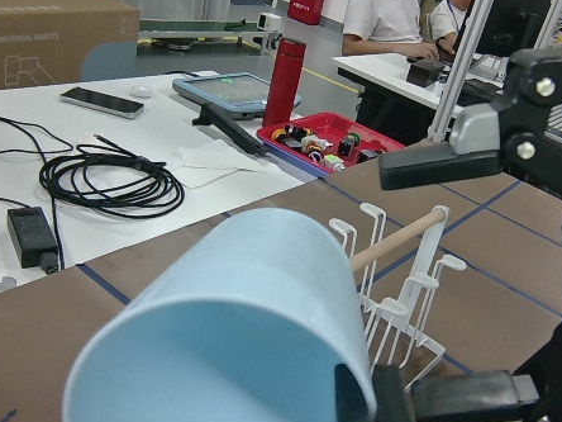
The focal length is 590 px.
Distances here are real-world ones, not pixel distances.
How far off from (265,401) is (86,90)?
1.302m

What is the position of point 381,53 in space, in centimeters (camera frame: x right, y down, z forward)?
(44.8, -70.0, 257.0)

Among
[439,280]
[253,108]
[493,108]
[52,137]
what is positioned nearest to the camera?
[493,108]

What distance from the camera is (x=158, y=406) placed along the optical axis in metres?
0.171

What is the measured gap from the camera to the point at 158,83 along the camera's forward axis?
1.544 m

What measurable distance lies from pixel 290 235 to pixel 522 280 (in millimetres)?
829

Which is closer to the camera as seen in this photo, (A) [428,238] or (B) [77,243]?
(A) [428,238]

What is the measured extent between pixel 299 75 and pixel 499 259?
65.4cm

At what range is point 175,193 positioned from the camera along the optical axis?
3.490ft

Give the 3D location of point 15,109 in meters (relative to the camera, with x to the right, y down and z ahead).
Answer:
(-0.534, -0.206, 1.229)

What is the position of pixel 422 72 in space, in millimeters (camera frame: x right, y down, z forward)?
(525, -514, 2137)

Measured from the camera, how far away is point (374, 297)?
0.784m

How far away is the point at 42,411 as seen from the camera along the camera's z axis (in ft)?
1.768

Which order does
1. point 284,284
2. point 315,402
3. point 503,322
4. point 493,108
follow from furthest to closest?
point 503,322 → point 315,402 → point 493,108 → point 284,284

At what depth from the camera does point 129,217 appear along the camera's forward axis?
0.970 metres

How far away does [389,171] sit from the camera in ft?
0.581

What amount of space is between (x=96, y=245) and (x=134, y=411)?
76.4cm

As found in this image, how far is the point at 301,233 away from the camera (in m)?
0.188

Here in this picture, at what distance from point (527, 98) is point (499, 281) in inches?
31.21

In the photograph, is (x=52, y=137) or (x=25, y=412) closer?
(x=25, y=412)

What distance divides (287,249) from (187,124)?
1.214m

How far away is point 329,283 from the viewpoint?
0.535ft
